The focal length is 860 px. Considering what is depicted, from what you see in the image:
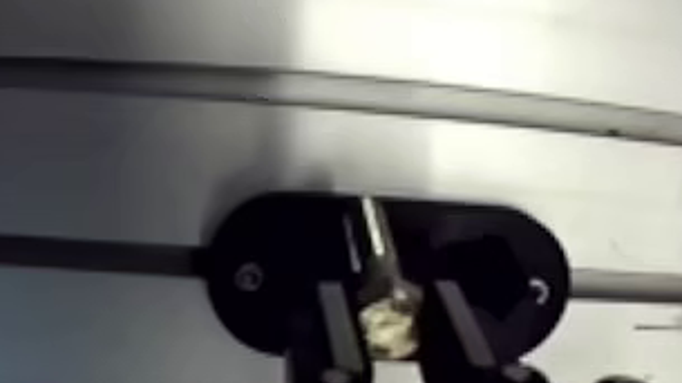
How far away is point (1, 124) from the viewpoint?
0.222 metres

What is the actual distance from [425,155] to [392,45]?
0.105 ft

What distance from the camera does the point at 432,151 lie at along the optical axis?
0.790 ft

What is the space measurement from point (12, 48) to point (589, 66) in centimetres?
16.2

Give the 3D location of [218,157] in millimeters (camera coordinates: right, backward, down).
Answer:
(-33, -233, -9)

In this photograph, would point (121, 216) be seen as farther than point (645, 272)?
No

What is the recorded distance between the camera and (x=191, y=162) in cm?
23.2

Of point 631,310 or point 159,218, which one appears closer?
point 159,218

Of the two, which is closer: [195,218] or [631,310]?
[195,218]

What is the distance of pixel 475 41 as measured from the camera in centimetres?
23.6

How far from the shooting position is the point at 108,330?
0.778 ft

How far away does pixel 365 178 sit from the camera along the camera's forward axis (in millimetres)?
239

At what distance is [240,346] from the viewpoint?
0.797ft

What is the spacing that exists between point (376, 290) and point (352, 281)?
0.146 ft

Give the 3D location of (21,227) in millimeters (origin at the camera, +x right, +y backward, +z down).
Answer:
(-89, -228, 10)

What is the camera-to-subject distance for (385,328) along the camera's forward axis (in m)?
0.179

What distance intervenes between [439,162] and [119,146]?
0.089 metres

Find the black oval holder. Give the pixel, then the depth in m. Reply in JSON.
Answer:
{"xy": [256, 278], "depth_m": 0.228}
